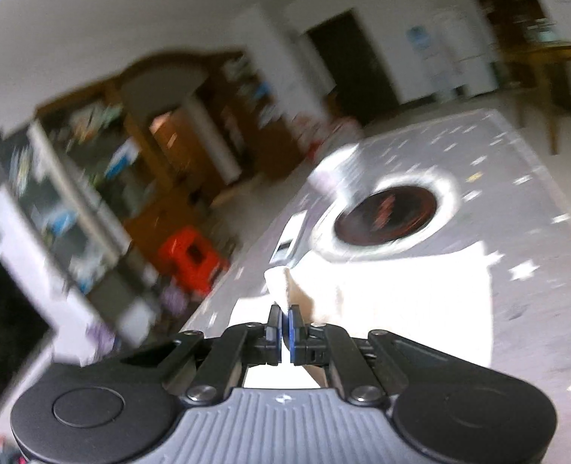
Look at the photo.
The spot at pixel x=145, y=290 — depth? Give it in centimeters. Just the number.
178.4
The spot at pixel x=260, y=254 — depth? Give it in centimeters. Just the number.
59.3
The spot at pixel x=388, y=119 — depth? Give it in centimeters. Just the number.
408.0
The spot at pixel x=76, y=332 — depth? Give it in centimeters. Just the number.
144.3
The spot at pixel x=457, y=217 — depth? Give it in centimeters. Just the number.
35.8
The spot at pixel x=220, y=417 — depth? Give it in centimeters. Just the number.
4.6
